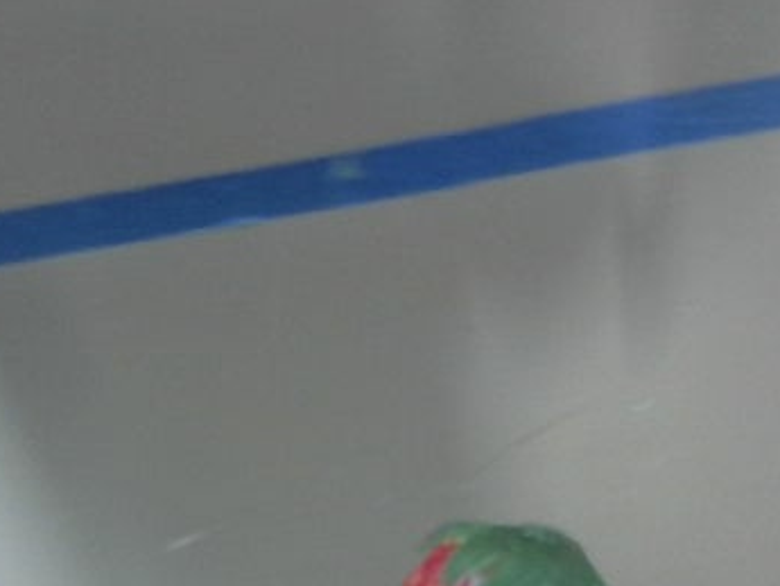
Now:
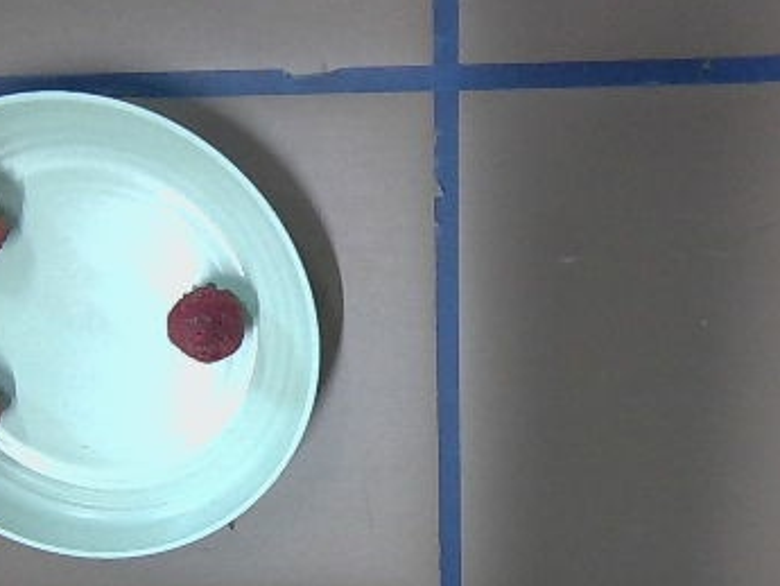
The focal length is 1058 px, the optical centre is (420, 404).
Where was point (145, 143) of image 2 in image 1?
out of view
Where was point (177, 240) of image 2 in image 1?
out of view
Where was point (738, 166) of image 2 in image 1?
[453, 344]
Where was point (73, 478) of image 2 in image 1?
out of view
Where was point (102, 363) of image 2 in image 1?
out of view
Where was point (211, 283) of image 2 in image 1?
out of view
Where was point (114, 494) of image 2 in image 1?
out of view
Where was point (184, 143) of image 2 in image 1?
out of view
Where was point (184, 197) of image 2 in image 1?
out of view
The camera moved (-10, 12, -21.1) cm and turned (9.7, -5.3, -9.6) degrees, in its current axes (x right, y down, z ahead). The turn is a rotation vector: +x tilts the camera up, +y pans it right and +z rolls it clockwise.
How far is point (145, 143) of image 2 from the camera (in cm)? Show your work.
In image 1: out of view, so can't triangulate
Depth ≈ 41.0 cm
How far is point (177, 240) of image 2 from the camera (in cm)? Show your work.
In image 1: out of view, so can't triangulate
Depth ≈ 43.3 cm
